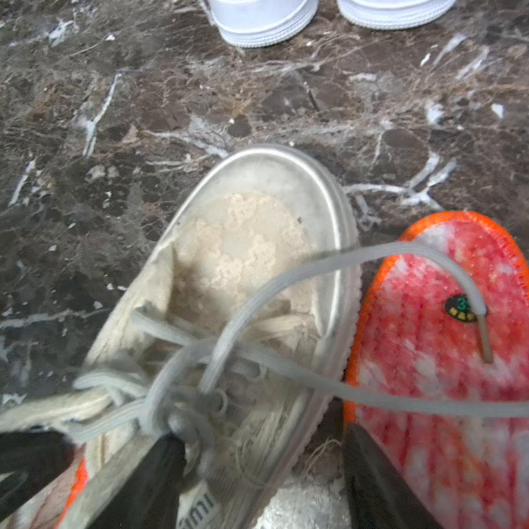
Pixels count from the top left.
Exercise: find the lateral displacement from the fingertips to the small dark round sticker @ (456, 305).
Right: 8.7 cm
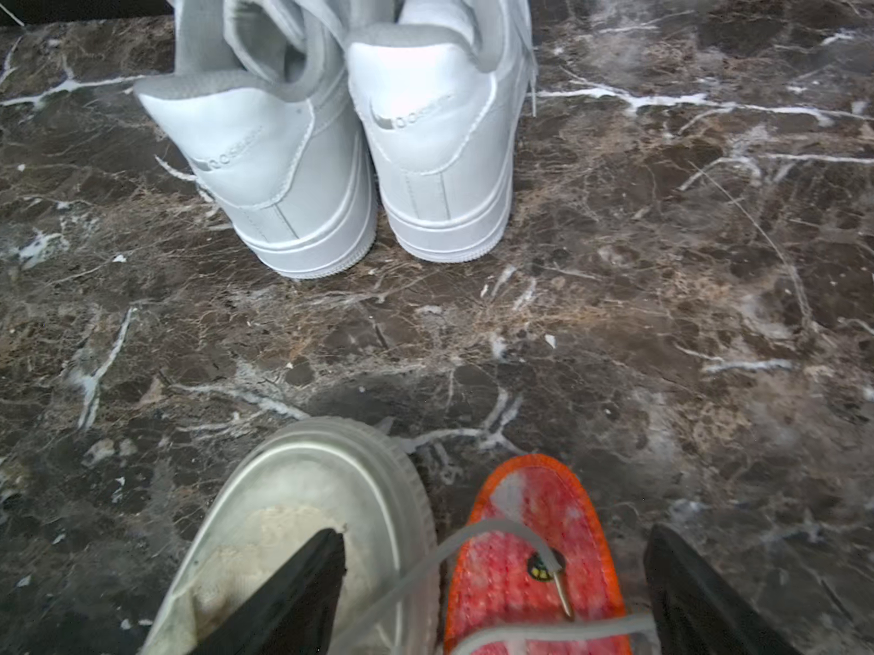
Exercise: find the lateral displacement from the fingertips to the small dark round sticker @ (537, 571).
Right: 2.0 cm
